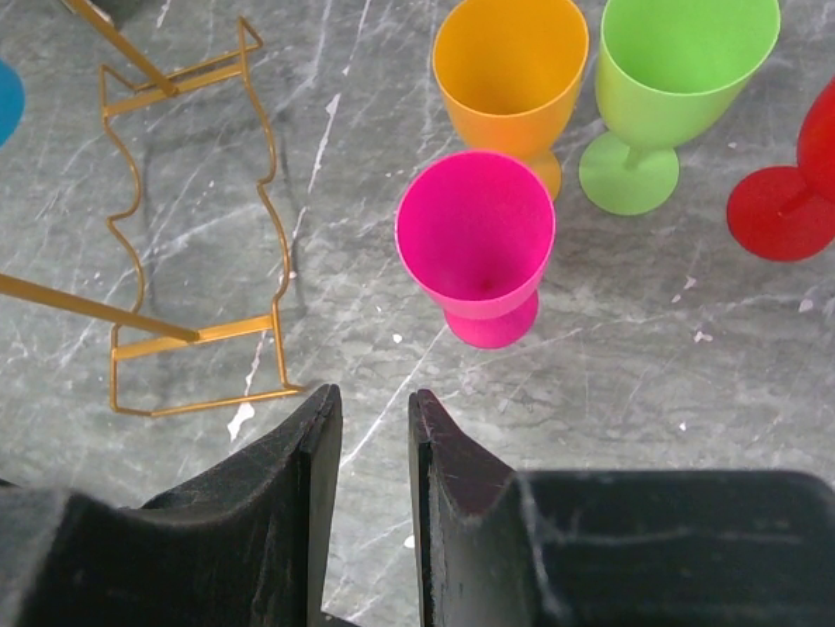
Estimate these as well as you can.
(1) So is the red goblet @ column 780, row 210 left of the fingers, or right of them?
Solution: Right, judging by the image.
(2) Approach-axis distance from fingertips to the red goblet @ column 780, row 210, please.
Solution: Around 24.3 cm to go.
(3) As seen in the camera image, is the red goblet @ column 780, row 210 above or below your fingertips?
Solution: In the camera image, the red goblet @ column 780, row 210 is above the fingertips.
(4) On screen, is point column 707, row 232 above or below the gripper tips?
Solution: Point column 707, row 232 appears above the gripper tips in the photo.
